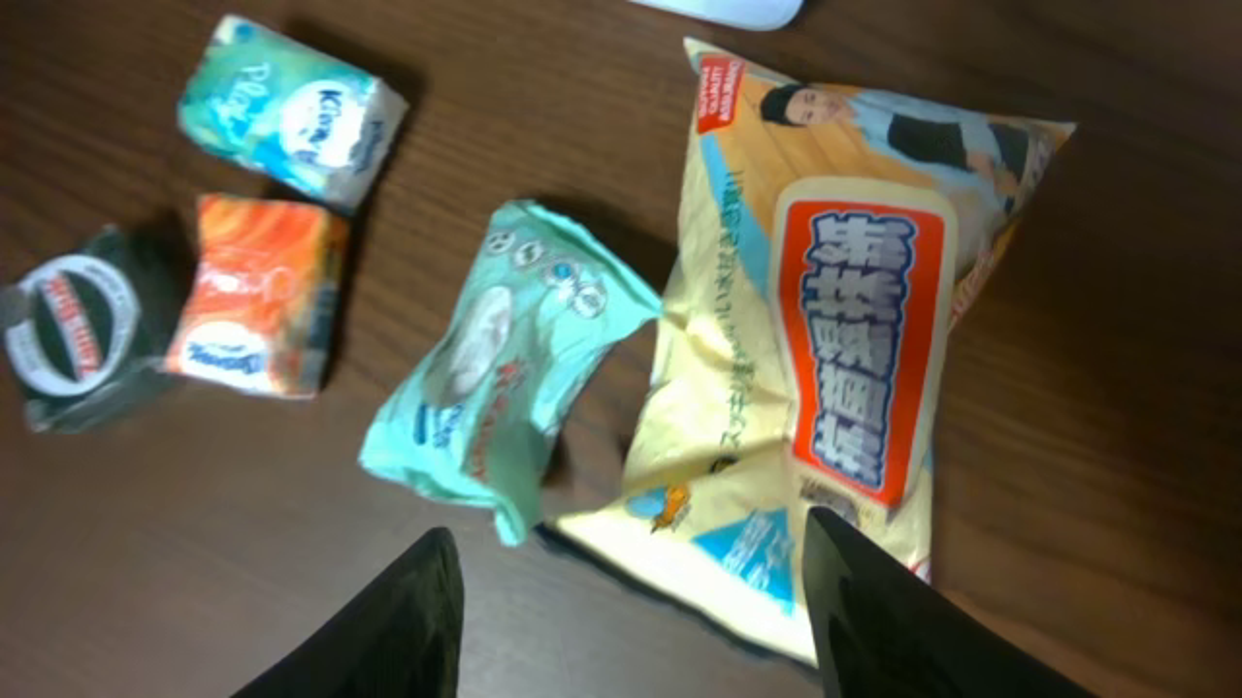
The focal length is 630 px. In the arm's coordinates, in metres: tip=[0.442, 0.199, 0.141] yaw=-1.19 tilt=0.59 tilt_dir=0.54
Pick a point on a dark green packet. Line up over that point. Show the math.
Dark green packet: at (92, 307)
Spot straight below the gripper: (648, 514)
Offset right in the image ≈ -0.222 m
Offset up in the image ≈ 0.072 m
Image right, in the arm's axes = (cos(yaw), sin(yaw)) = (cos(-1.19), sin(-1.19)) = (0.372, -0.928)
Image up, in the arm's axes = (-sin(yaw), cos(yaw)) = (0.928, 0.372)
Move = offset right × image right + offset up × image up = -0.222 × (0.372, -0.928) + 0.072 × (0.928, 0.372) = (-0.016, 0.233) m
Goal = tip + move = (0.442, 0.199) + (-0.016, 0.233) = (0.426, 0.432) m
Distance to move = √((-0.016)² + 0.233²) = 0.234 m
Lined up before moving (within 0.02 m)? 0.234 ≥ 0.02, so no
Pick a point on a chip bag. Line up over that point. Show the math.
Chip bag: at (856, 190)
Spot straight below the gripper: (648, 514)
Offset right in the image ≈ 0.059 m
Offset up in the image ≈ 0.092 m
Image right, in the arm's axes = (cos(yaw), sin(yaw)) = (cos(-1.19), sin(-1.19)) = (0.372, -0.928)
Image up, in the arm's axes = (-sin(yaw), cos(yaw)) = (0.928, 0.372)
Move = offset right × image right + offset up × image up = 0.059 × (0.372, -0.928) + 0.092 × (0.928, 0.372) = (0.107, -0.021) m
Goal = tip + move = (0.442, 0.199) + (0.107, -0.021) = (0.549, 0.178) m
Distance to move = √(0.107² + (-0.021)²) = 0.109 m
Lined up before moving (within 0.02 m)? 0.109 ≥ 0.02, so no
